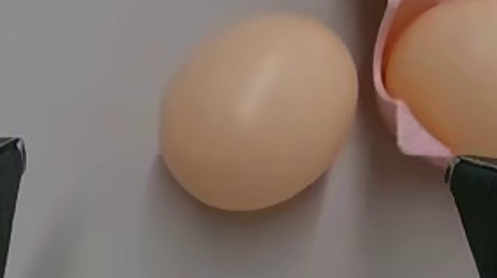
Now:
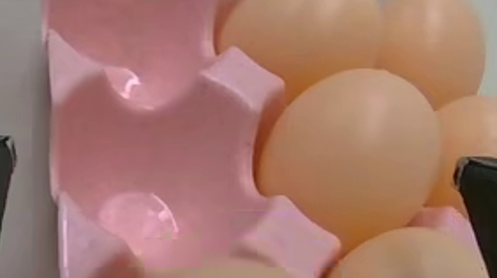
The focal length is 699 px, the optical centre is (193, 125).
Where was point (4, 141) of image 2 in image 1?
on the gripper
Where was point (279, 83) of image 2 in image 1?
out of view
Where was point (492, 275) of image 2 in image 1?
on the gripper
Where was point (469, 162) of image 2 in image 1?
on the gripper
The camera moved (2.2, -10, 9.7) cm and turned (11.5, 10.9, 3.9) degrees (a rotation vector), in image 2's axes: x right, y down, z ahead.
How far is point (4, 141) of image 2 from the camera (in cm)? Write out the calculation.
Same point in image 1: it moves with the camera, so can't triangulate
Depth ≈ 10.1 cm
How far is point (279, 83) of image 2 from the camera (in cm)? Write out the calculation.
Same point in image 1: out of view, so can't triangulate
Depth ≈ 17.3 cm
